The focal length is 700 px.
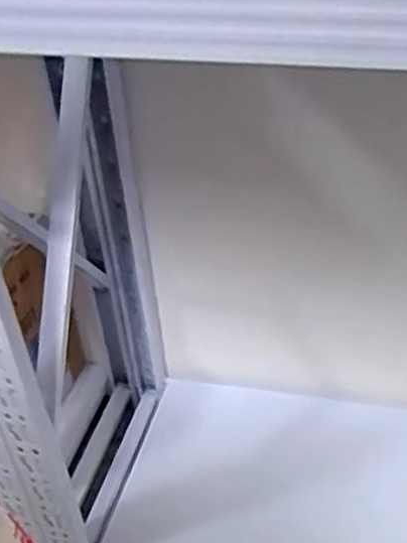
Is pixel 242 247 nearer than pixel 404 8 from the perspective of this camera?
No

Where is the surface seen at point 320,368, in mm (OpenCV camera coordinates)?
(205, 170, 1209)

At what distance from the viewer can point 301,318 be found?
1.172 m

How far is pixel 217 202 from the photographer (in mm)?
1079

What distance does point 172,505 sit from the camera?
1.107m

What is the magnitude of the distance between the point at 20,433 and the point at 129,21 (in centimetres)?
50.7

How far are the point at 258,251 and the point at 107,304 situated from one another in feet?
0.901

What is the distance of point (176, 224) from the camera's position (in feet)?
3.679

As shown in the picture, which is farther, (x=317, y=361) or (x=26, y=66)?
(x=317, y=361)

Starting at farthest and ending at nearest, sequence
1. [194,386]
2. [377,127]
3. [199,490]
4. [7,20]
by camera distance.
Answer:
[194,386] > [199,490] > [377,127] > [7,20]

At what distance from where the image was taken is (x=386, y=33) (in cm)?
45.6

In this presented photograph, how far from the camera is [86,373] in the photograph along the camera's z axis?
1.342 metres

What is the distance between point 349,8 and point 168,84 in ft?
1.694

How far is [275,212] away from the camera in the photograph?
106.3cm

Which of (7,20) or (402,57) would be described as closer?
(402,57)

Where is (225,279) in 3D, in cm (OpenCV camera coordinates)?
(3.6, 1.6, 116.5)

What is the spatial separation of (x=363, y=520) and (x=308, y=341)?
1.013 feet

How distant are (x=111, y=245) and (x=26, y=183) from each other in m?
0.168

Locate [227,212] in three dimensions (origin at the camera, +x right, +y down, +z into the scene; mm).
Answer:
(37, -87, 1085)

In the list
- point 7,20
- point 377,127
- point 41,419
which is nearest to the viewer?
point 7,20

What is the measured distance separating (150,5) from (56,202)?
43.3cm

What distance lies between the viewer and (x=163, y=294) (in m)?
1.198

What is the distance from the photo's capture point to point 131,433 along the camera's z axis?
4.116 feet
